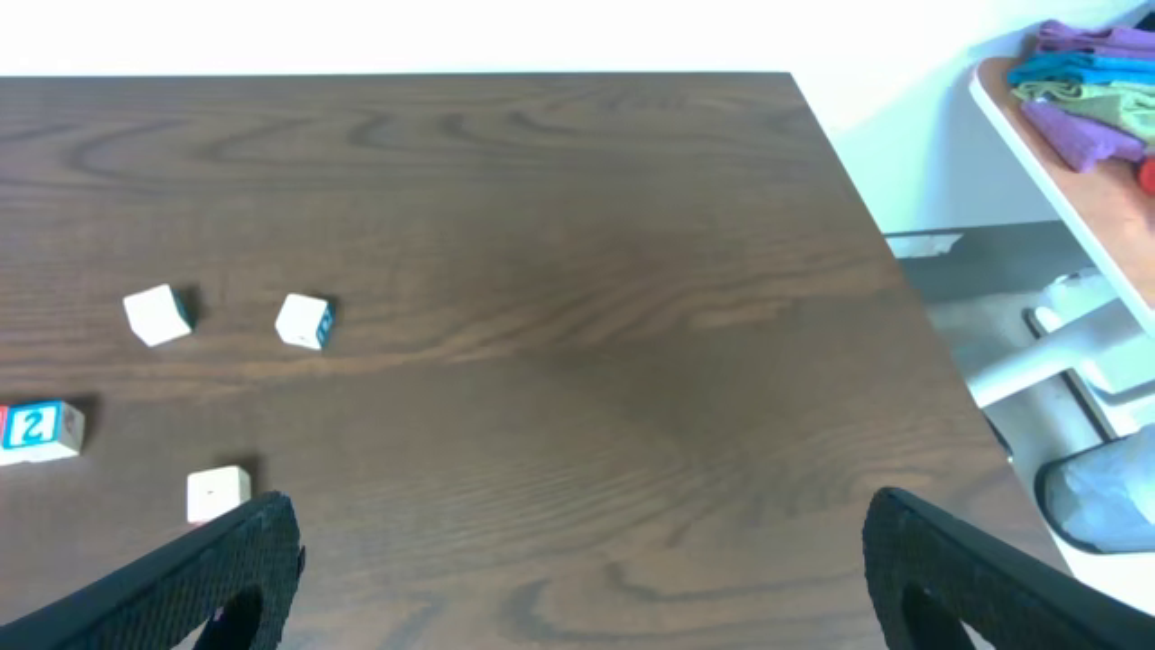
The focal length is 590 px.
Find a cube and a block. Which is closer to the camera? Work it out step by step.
Cube: at (219, 486), depth ≈ 38.4 cm
Block: at (157, 316), depth ≈ 43.0 cm
Compare the depths: 38.4 < 43.0
Closer to the camera: cube
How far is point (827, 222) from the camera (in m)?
0.647
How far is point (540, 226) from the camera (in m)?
0.571
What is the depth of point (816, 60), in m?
0.792
